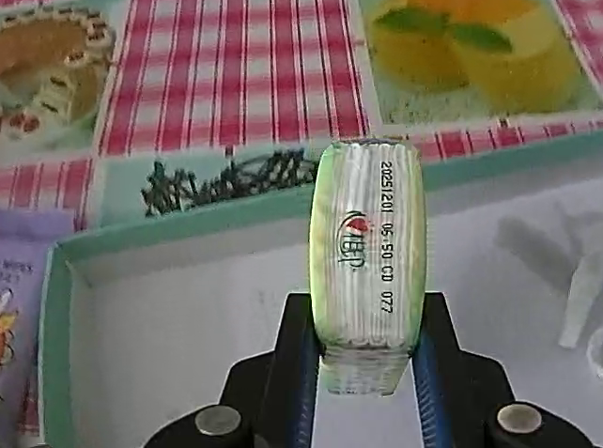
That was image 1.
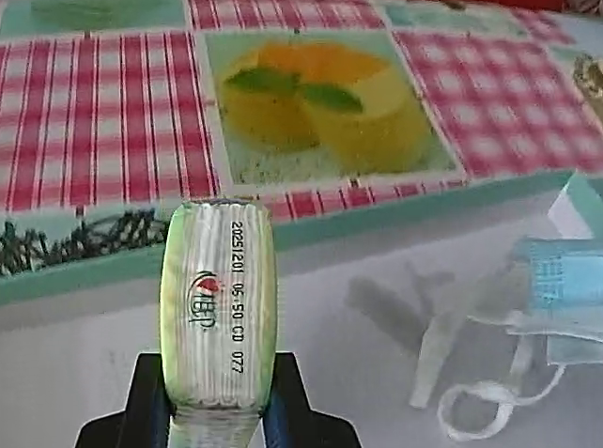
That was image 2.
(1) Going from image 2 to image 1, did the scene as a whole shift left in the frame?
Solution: No
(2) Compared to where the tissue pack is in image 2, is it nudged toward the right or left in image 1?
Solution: Right
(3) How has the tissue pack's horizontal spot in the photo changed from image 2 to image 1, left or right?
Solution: Right
